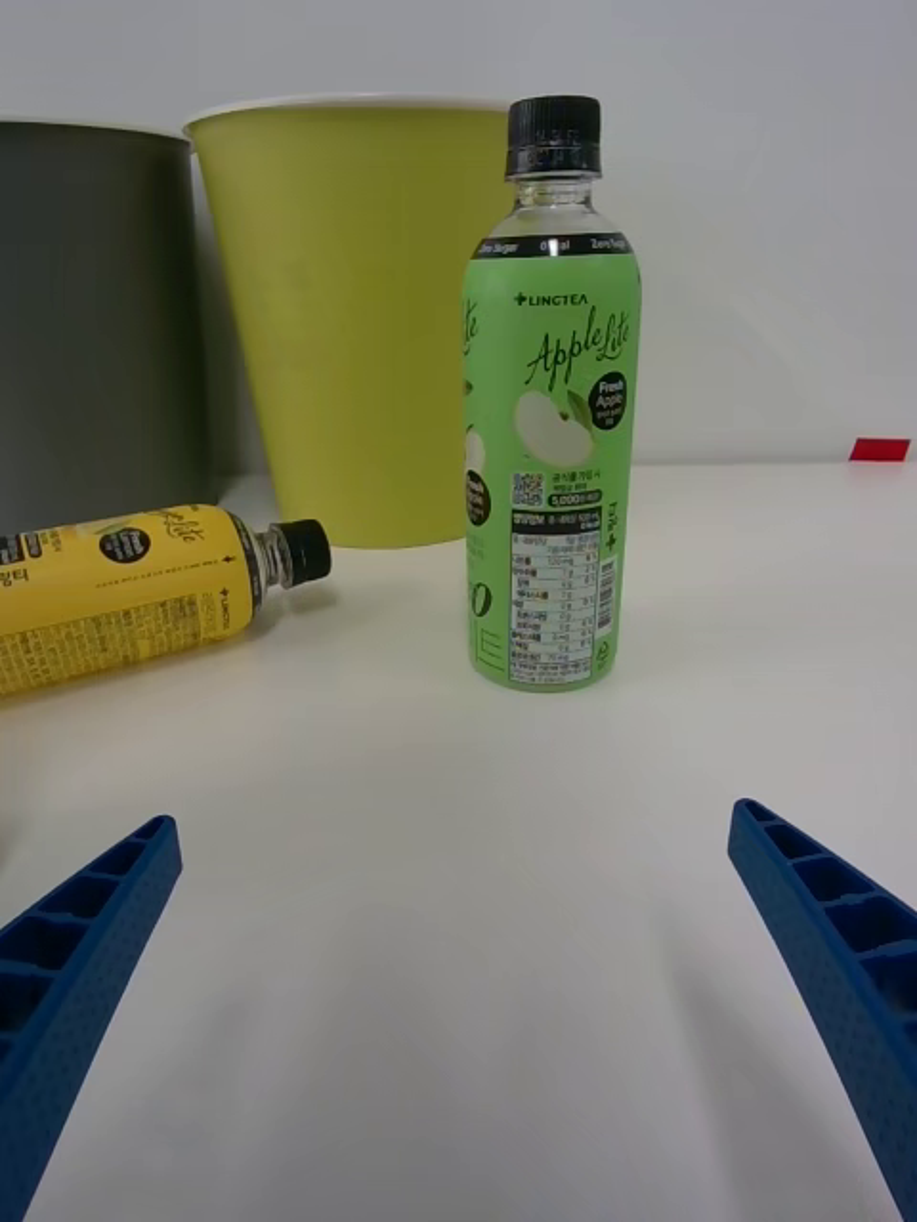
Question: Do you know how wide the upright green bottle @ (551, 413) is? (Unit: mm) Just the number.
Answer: 59

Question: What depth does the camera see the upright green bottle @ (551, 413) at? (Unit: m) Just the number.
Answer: 0.253

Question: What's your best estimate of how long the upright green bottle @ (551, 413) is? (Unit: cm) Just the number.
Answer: 20.3

